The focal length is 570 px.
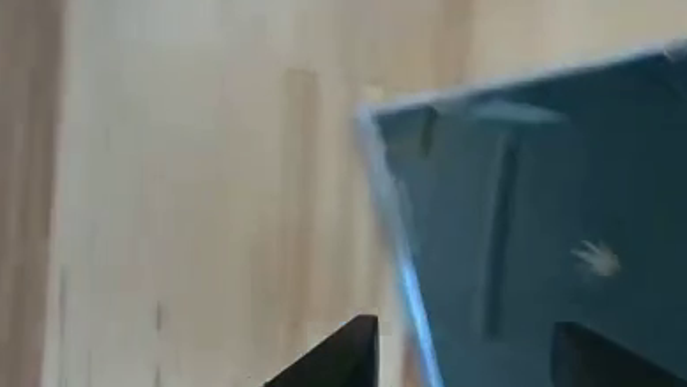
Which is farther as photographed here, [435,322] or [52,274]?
[435,322]

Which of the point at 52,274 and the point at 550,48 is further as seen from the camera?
the point at 550,48

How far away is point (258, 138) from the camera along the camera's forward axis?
0.493ft

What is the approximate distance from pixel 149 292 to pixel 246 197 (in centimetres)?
3.3

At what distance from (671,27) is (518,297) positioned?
0.110m

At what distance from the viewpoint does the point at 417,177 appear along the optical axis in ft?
0.531

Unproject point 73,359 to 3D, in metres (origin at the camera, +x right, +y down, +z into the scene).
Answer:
(-0.062, 0.039, 0.139)

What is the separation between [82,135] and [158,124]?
0.053ft

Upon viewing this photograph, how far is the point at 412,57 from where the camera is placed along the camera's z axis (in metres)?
0.162

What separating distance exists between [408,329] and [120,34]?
0.339 ft

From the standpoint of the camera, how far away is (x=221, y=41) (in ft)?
0.487

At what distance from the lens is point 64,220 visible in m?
0.139

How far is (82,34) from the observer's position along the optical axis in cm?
14.0

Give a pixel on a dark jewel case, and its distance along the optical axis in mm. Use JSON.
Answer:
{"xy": [597, 262], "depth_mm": 180}

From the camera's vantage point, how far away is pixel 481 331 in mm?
167

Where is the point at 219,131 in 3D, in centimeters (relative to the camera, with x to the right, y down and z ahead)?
(-3.0, -1.5, 14.8)

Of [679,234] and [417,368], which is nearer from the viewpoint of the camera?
[417,368]

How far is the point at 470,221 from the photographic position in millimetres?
166
